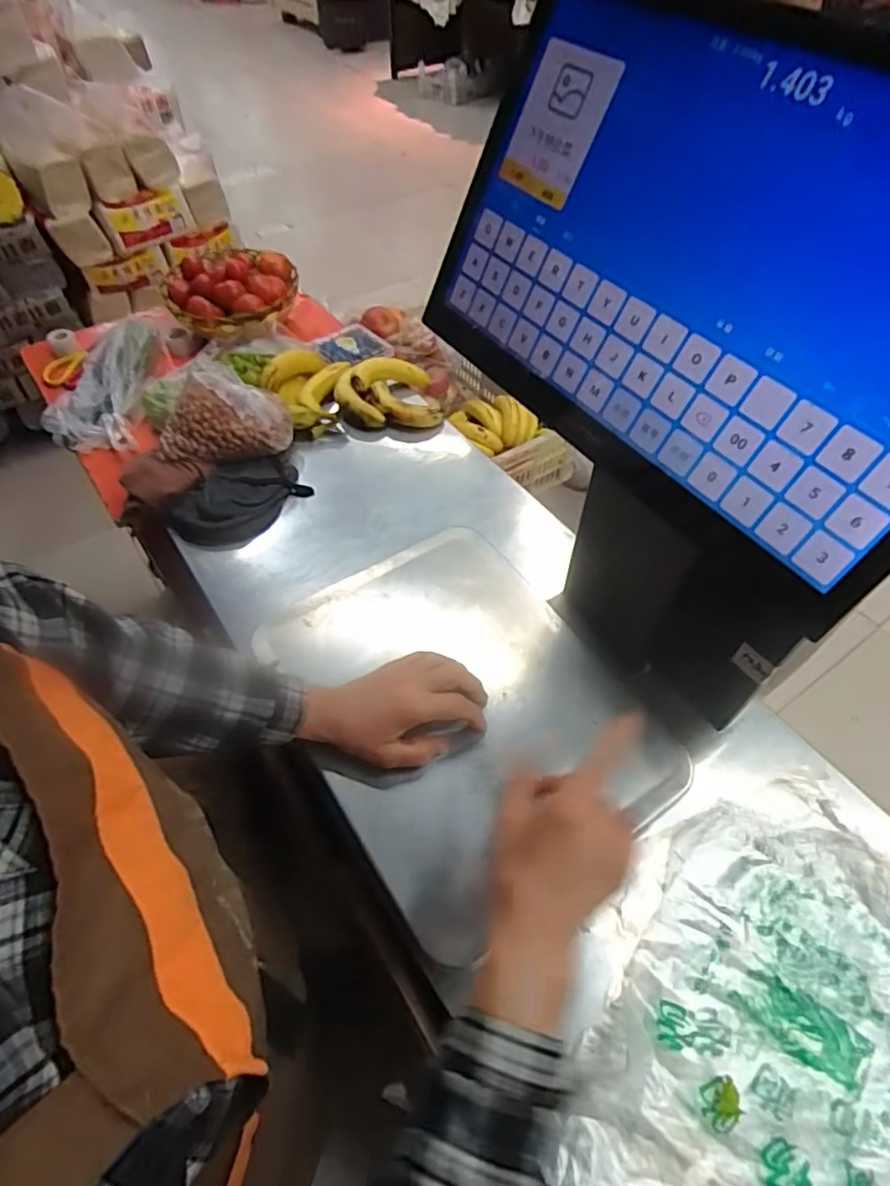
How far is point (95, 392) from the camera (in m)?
1.02
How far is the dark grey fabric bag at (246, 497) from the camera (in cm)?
83.3
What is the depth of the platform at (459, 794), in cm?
61.6
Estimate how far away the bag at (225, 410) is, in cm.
85.4
